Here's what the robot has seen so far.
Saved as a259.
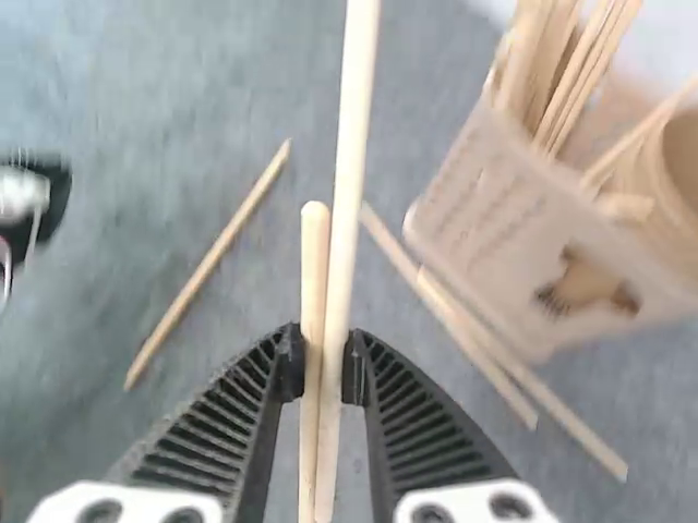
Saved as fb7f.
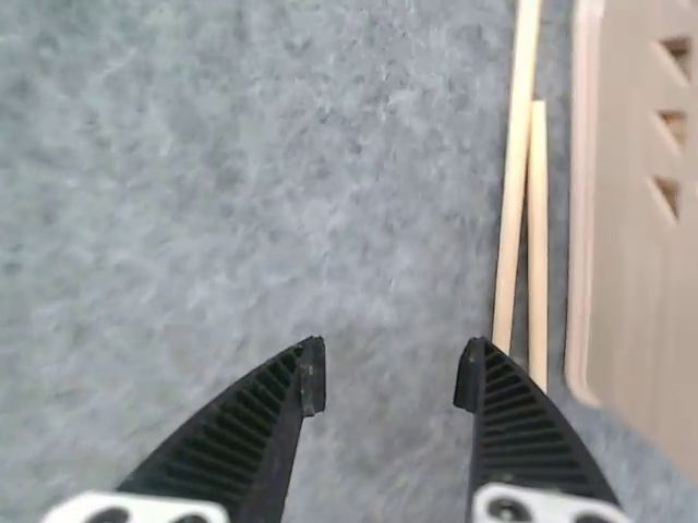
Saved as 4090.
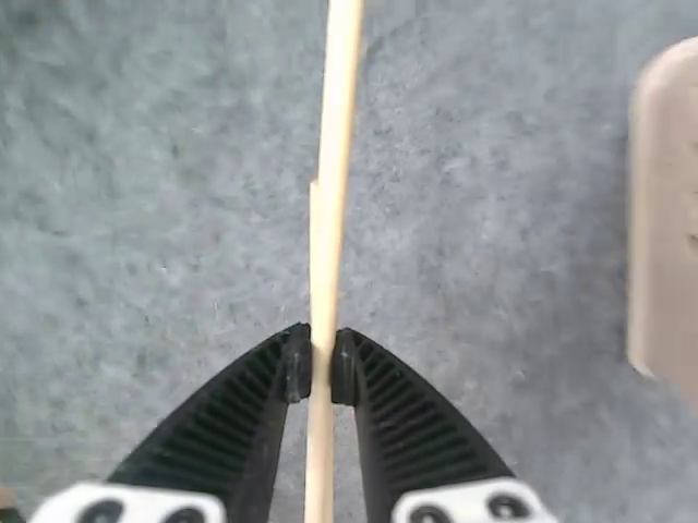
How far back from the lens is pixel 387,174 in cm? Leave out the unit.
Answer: 18.6
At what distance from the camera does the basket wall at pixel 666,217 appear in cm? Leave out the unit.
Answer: 15.7
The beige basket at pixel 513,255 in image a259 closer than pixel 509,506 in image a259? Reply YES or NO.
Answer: NO
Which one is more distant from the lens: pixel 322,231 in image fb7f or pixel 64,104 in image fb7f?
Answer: pixel 322,231 in image fb7f
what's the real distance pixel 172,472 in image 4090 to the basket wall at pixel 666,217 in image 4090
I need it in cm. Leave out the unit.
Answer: 15.7
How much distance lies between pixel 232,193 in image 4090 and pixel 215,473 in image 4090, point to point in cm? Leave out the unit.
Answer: 12.1
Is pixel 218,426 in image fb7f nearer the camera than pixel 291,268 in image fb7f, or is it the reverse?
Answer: pixel 218,426 in image fb7f
